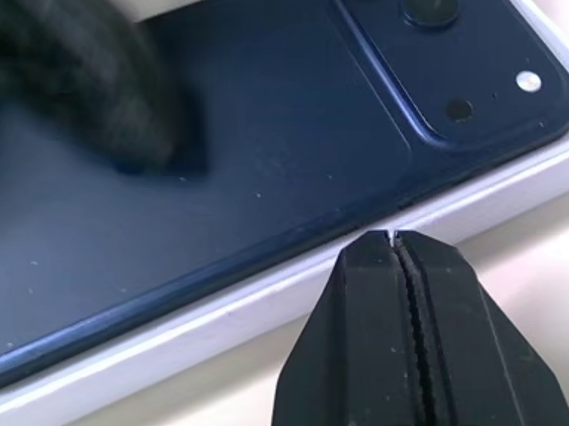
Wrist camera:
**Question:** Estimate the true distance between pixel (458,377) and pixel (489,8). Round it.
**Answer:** I'd say 13 cm.

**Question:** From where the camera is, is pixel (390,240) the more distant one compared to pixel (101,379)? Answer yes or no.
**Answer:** no

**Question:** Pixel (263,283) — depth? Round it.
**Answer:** Estimated at 12 cm.

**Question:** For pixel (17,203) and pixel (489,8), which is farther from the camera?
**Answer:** It's pixel (489,8).

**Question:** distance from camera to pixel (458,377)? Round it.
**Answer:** Around 6 cm.

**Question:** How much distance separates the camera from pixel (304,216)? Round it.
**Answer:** The depth is 13 cm.

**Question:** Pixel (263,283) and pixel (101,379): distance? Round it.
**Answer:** I get 4 cm.

